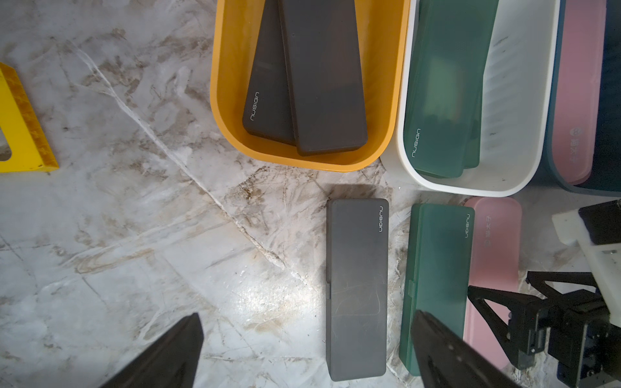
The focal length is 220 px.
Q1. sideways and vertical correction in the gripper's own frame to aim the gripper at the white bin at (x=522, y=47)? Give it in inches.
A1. 9.4 in to the right; 4.8 in up

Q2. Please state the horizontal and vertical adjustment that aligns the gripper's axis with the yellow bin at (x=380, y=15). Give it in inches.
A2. 3.1 in to the right; 5.9 in up

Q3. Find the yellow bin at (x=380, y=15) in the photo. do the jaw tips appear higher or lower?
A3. lower

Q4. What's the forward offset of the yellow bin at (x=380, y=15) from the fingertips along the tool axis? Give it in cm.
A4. 23.2 cm

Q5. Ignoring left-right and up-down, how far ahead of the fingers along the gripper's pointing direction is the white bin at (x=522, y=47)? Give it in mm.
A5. 225 mm

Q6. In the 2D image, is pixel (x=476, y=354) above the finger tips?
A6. no

